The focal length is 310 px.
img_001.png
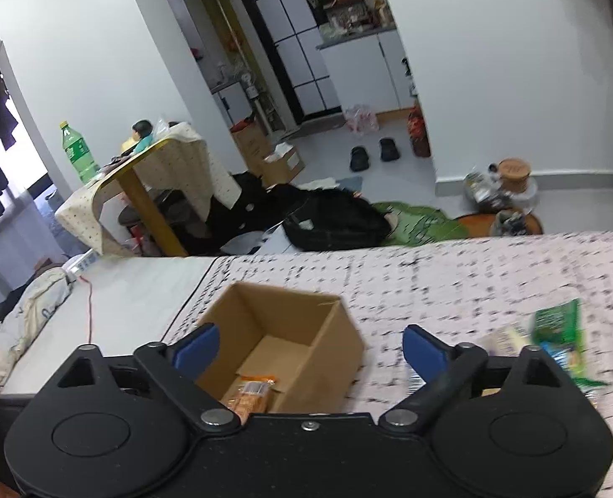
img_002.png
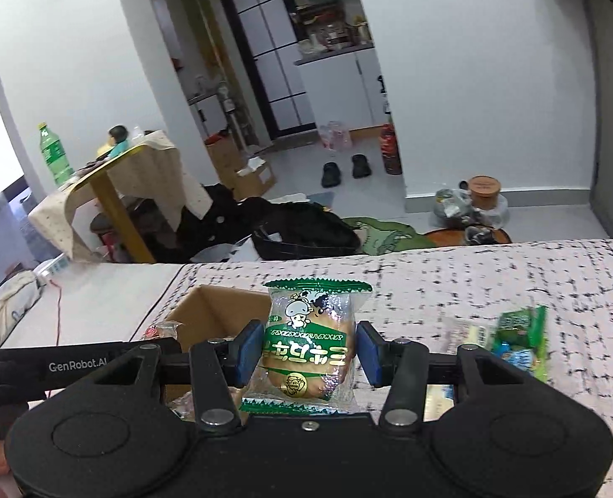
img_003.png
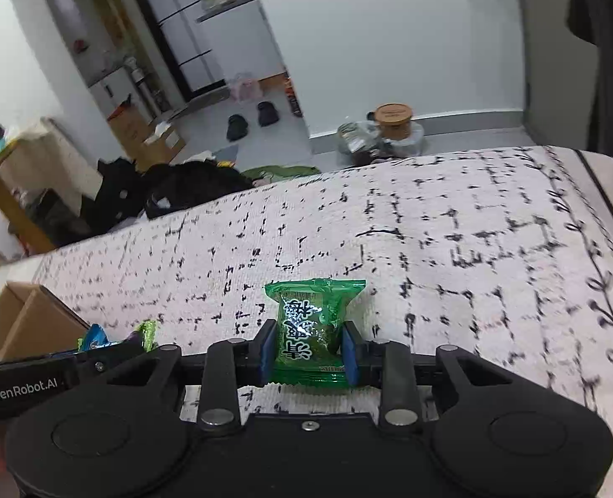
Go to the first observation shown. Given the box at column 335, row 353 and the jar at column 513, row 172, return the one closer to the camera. The box is nearer the lens.
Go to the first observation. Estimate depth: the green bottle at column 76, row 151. Estimated at 78.8 cm.
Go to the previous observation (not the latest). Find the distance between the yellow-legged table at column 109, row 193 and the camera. Roughly 92.7 cm from the viewpoint.
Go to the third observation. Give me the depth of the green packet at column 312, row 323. I'd say 13.1 cm.
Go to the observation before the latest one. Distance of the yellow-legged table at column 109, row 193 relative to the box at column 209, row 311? It comes to 83.3 cm.
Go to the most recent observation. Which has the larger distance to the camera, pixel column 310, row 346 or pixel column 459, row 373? Pixel column 310, row 346 is farther.
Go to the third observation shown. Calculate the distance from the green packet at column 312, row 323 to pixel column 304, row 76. The distance is about 113.4 cm.
